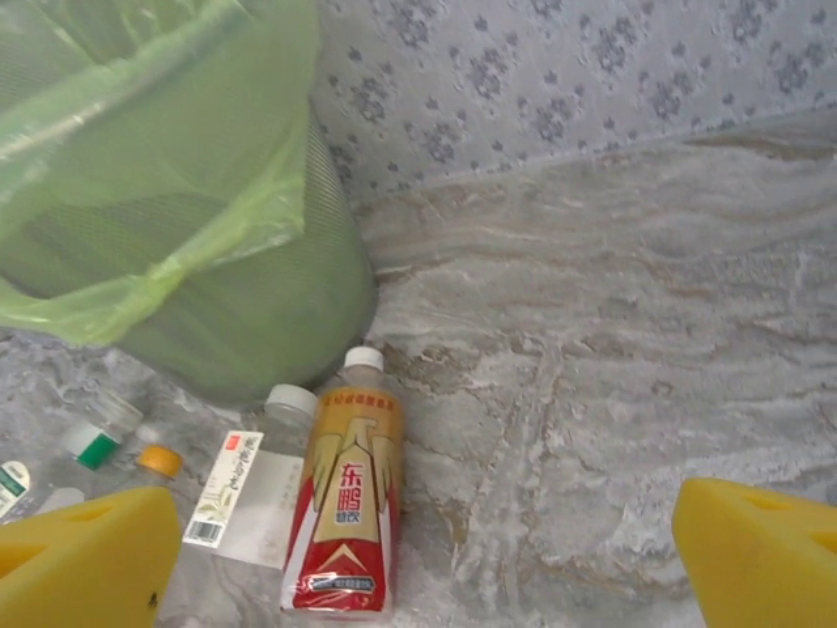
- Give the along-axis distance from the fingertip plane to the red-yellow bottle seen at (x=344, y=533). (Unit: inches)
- 5.7 inches
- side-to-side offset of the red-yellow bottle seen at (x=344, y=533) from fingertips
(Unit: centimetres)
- left 4.5 centimetres
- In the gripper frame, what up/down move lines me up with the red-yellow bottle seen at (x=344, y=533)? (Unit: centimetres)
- down 17.1 centimetres
